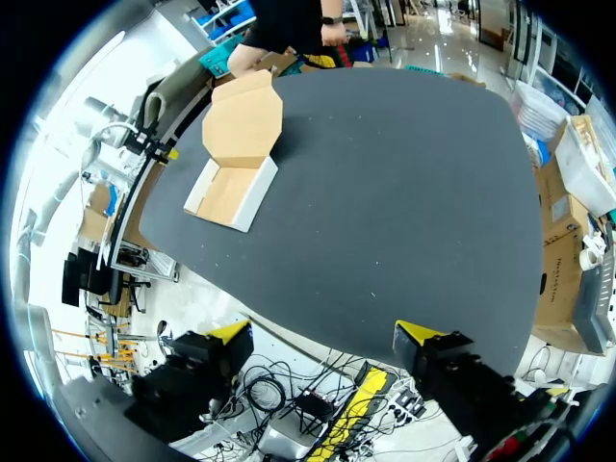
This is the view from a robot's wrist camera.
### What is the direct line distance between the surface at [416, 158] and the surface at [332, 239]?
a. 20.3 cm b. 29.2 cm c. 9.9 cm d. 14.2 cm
a

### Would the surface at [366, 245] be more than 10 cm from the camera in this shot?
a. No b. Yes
b

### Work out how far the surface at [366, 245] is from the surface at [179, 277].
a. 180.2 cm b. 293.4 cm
a

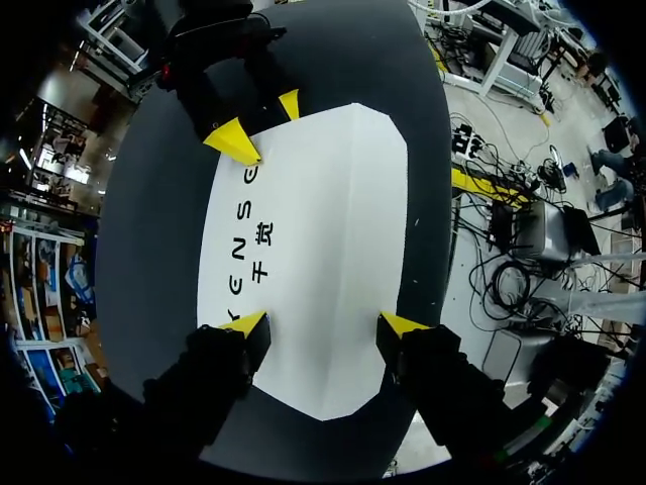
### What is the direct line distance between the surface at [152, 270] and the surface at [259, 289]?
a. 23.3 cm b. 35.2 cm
a

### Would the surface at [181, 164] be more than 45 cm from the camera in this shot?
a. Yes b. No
b

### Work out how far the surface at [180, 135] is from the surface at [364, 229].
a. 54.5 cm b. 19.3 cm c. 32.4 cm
c

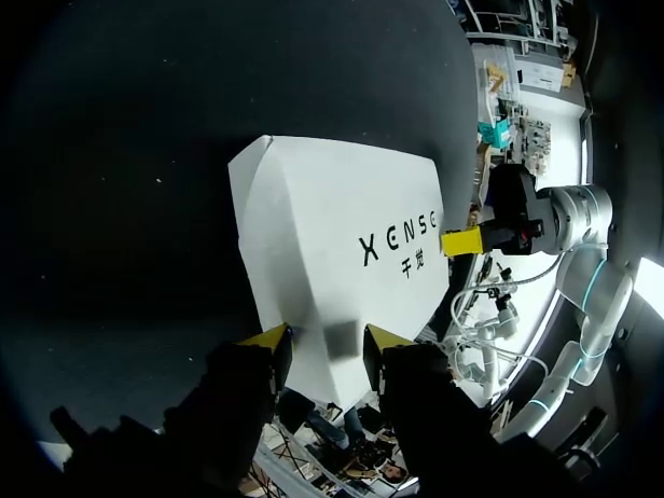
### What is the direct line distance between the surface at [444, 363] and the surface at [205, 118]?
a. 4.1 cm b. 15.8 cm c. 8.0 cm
b

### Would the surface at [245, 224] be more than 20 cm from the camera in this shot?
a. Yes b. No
b

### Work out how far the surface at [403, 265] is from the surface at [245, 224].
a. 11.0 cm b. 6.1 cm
a

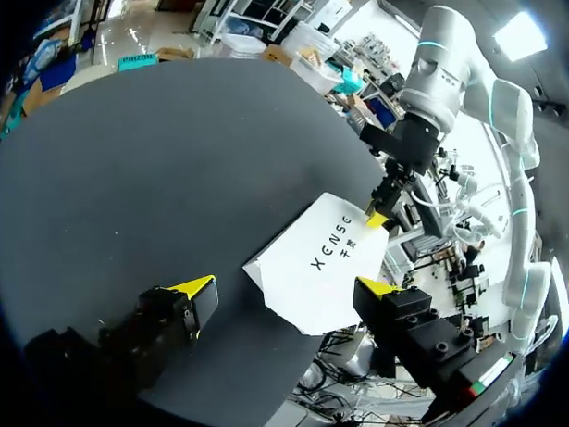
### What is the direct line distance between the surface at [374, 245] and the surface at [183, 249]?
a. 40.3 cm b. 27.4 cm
b

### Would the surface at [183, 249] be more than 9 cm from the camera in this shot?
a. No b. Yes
b

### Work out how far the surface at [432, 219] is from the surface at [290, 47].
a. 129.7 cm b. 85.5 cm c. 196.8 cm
c

